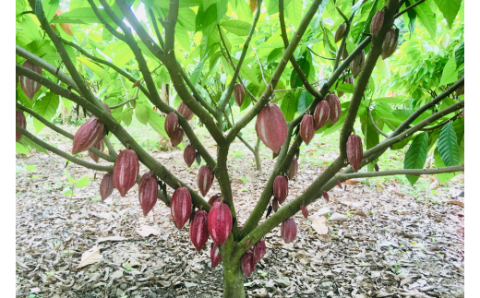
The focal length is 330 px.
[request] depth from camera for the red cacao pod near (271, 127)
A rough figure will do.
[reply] Close to 122 centimeters.
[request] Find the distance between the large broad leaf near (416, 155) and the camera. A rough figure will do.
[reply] Roughly 138 centimeters.
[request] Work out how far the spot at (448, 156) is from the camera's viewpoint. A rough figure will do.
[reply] Roughly 124 centimeters from the viewpoint.
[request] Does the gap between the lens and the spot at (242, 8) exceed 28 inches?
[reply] Yes
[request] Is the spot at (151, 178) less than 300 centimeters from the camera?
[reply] Yes
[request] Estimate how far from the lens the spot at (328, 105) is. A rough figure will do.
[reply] Maybe 138 centimeters.
